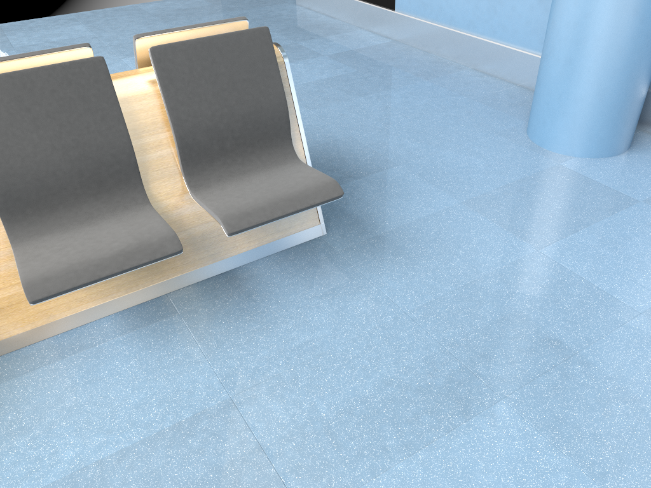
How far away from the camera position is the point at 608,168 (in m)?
3.08

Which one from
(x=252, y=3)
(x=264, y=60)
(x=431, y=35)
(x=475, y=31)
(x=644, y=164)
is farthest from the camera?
(x=252, y=3)

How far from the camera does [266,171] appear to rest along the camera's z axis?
234 cm

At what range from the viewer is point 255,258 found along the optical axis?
8.10ft

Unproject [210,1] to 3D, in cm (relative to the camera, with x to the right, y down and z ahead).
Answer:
(-136, -288, 669)

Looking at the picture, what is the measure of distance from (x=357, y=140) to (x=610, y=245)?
1564mm

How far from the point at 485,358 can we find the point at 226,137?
129 cm

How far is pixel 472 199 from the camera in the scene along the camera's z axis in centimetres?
285

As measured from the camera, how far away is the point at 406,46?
198 inches

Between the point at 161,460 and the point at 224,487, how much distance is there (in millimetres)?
220

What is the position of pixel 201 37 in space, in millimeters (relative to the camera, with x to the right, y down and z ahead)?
(-515, -857, 2334)

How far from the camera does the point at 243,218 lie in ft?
6.60

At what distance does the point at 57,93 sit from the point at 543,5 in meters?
3.22

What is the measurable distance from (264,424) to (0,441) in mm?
813

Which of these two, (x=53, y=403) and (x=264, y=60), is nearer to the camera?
(x=53, y=403)

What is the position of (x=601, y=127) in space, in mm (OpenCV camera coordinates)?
(1506, -636, 3074)

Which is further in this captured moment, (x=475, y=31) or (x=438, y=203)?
(x=475, y=31)

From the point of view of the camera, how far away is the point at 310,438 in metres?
1.72

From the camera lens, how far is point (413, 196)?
114 inches

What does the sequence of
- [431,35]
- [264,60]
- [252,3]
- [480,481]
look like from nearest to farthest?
[480,481] < [264,60] < [431,35] < [252,3]

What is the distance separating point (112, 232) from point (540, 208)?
1973 mm

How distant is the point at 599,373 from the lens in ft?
6.25

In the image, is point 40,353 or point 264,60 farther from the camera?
point 264,60
